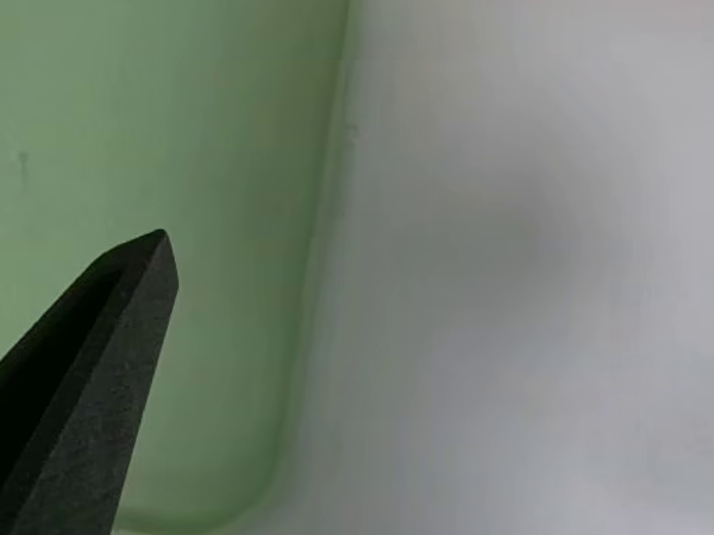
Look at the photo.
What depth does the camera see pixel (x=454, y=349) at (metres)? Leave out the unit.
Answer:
0.286
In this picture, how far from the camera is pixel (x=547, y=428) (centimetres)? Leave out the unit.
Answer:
27.7
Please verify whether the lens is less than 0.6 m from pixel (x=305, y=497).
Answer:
Yes.
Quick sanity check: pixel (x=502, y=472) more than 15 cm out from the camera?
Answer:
Yes.
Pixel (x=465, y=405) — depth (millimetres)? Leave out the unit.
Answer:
283
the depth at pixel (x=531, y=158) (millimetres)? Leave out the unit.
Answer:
290
